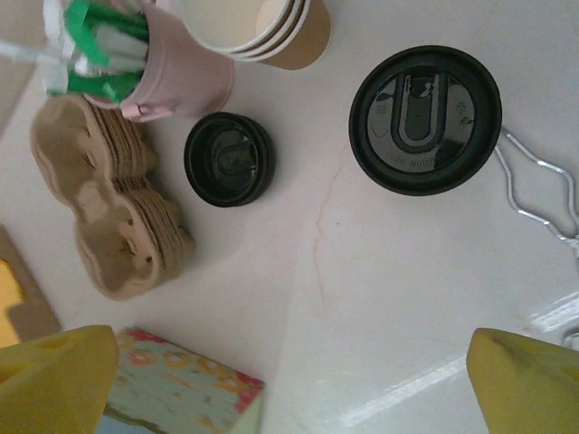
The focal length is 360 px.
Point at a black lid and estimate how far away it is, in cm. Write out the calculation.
Location: (427, 113)
Endpoints: (349, 120), (501, 120)
Apparent span = 501 - 349 = 152 px
Physical span ≈ 8.7 cm
Distance = focal length · physical span / apparent span = 360 · 8.7 / 152 = 20.6 cm
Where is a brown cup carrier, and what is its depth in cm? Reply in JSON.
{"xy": [93, 157], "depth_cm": 39.9}
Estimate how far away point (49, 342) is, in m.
0.080
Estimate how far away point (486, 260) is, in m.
0.293
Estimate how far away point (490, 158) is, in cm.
28.2
